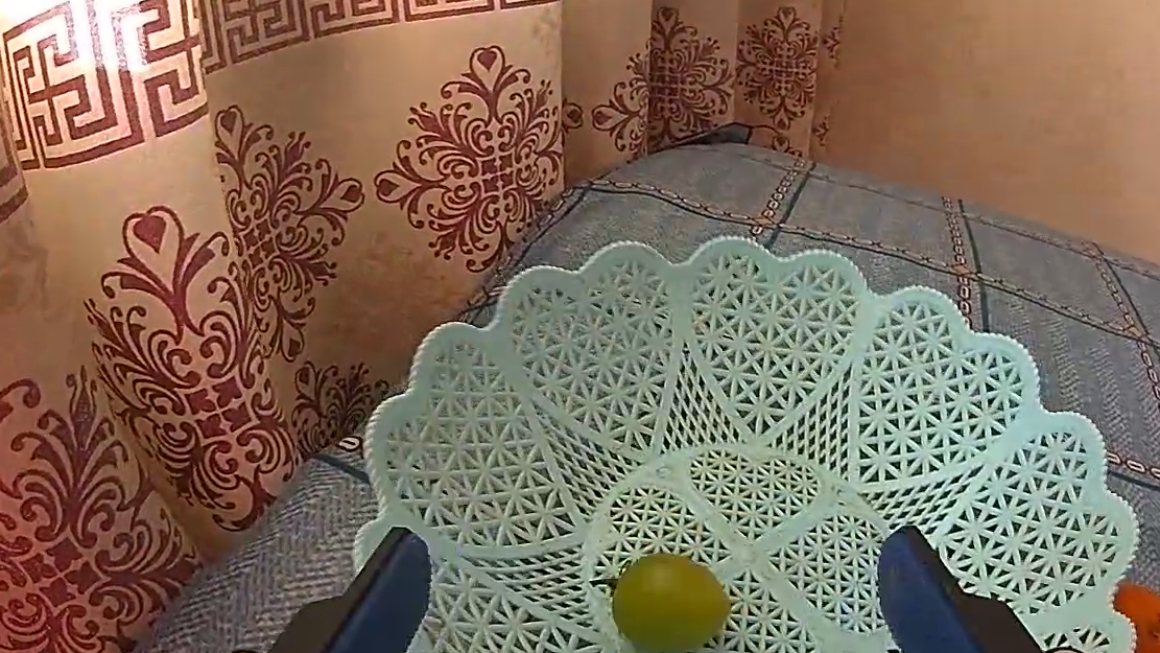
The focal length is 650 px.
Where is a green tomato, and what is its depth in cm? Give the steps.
Location: (669, 602)
Opposite edges: (612, 603), (729, 603)
Apparent span = 729 - 612 = 117 px
True span ~ 3.1 cm
Depth = focal length * true span / apparent span = 650 * 3.1 / 117 = 17.2 cm
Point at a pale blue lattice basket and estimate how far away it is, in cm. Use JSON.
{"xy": [739, 409], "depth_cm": 24.9}
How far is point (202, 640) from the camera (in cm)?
15.0
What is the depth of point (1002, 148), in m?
0.940
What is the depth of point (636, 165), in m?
0.459
